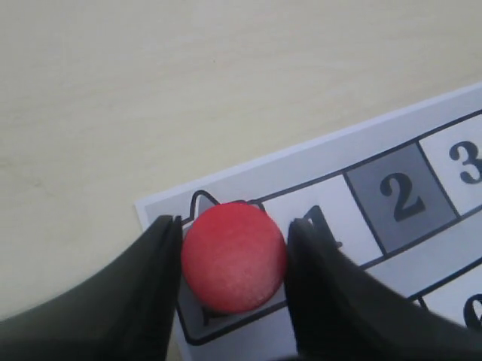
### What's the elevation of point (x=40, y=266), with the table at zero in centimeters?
about 0.0 centimetres

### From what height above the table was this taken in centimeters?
about 17.5 centimetres

